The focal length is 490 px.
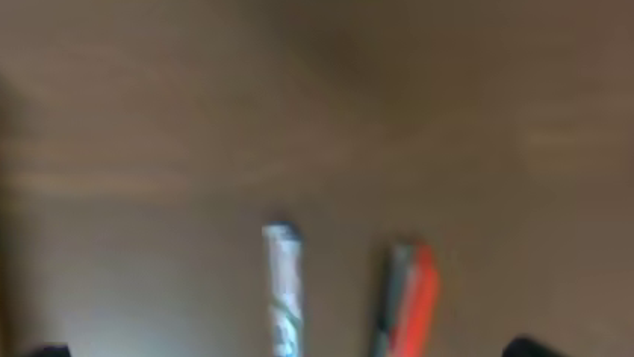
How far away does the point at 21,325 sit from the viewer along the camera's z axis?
12.94 inches

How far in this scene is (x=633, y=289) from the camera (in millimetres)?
423

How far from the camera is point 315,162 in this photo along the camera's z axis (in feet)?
1.268

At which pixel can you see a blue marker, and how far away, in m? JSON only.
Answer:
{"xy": [286, 313], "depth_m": 0.365}

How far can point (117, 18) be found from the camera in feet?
1.219

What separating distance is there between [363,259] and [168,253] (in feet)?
0.488

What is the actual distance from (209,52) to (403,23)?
161 millimetres

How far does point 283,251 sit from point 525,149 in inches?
8.67

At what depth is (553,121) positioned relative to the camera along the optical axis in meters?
0.431

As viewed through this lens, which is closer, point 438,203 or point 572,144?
point 438,203

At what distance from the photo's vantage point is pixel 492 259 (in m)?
0.403

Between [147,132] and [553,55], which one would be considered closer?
[147,132]

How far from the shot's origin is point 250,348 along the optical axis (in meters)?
0.357

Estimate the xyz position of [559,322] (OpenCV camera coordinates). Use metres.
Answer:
(0.196, 0.118, 0.406)

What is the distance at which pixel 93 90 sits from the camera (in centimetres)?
36.1

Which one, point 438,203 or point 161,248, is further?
point 438,203

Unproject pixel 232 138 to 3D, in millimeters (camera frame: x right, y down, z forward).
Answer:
(-66, -31, 376)

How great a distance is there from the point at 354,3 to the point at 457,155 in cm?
15.0
